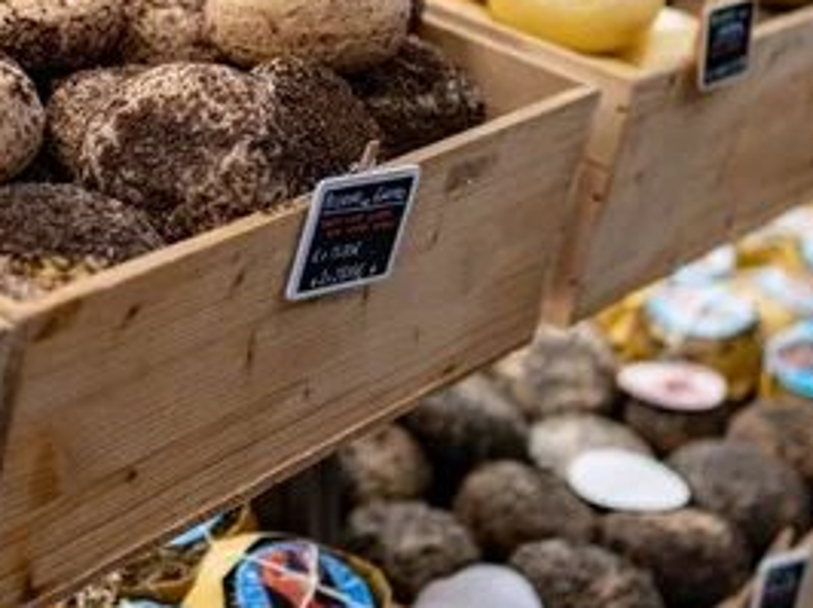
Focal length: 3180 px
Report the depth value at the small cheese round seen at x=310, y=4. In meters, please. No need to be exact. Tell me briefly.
In camera coordinates, the small cheese round seen at x=310, y=4 has a depth of 1.96 m.
